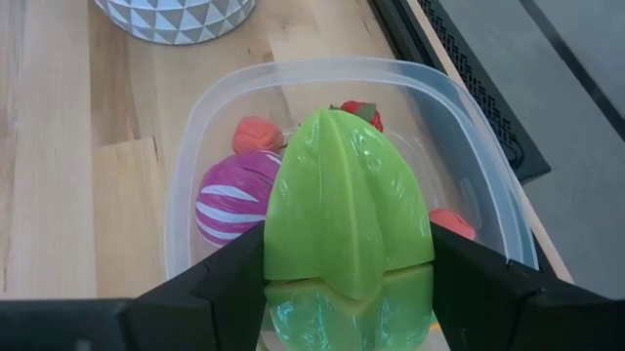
the tupperware at (x=439, y=133) along-axis offset from the fingertips: 10 cm.
the tupperware at (x=439, y=133) lateral side vs the fingertips: Right.
Vertical fingertip aim correction toward the tupperware at (x=439, y=133) (wrist cam): Up.
Euclidean distance to the light green toy fruit at (x=348, y=237) from fingertips: 3 cm.
